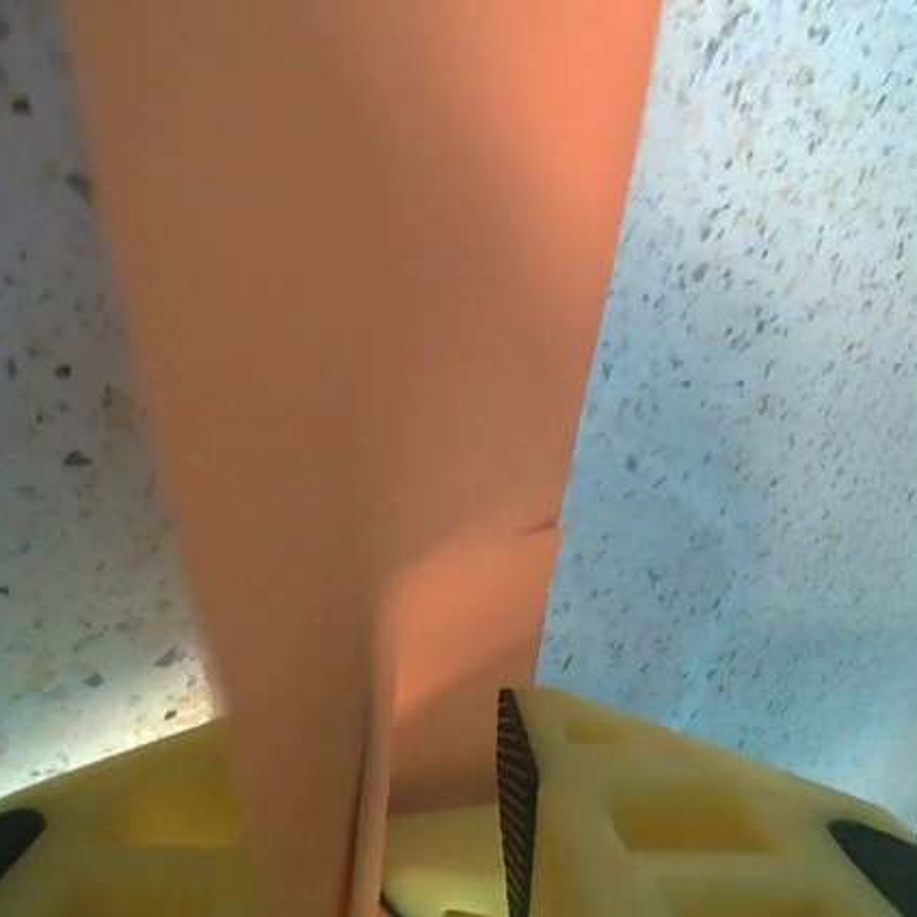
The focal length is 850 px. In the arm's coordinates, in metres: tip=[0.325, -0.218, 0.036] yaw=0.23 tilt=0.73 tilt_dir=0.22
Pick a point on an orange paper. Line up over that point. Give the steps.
Orange paper: at (364, 107)
Going straight down, the gripper lands at: (337, 637)
Gap right in the image ~ 0.011 m
Gap up in the image ~ 0.061 m
Image right, in the arm's axes = (cos(yaw), sin(yaw)) = (cos(0.23), sin(0.23)) = (0.974, 0.228)
Image up, in the arm's axes = (-sin(yaw), cos(yaw)) = (-0.228, 0.974)
Move = gap right * image right + gap up * image up = 0.011 * (0.974, 0.228) + 0.061 * (-0.228, 0.974) = (-0.003, 0.062) m
Goal = tip + move = (0.325, -0.218) + (-0.003, 0.062) = (0.322, -0.156) m
Distance to move = sqrt((-0.003)**2 + 0.062**2) = 0.062 m
Lined up already (within 0.02 m)? 0.062 >= 0.02, so no
